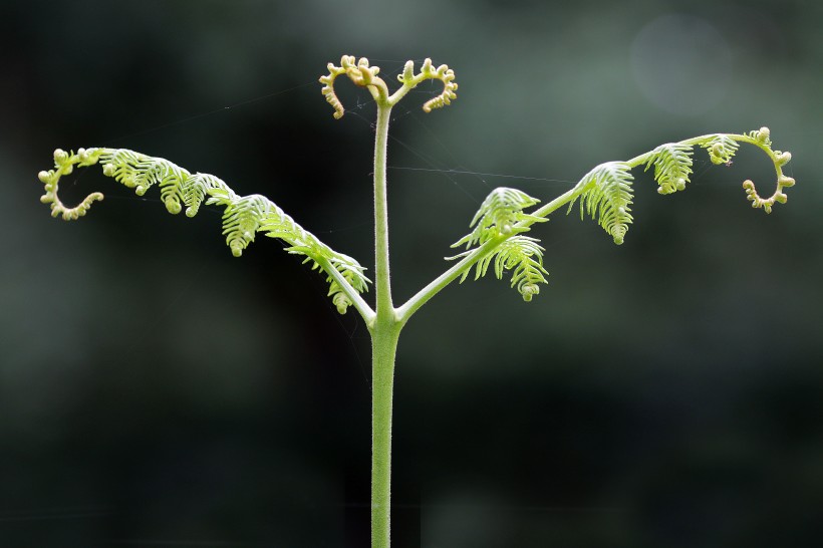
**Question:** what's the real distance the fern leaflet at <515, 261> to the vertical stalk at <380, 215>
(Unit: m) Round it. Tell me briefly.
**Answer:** Around 0.04 metres.

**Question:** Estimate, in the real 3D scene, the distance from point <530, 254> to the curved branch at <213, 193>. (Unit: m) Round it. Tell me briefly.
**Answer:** roughly 0.08 metres

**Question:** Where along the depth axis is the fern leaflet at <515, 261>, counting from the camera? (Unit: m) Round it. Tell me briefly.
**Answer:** Somewhere near 0.29 metres.

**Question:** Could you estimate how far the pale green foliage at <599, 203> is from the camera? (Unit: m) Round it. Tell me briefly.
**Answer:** Looks like 0.28 metres.

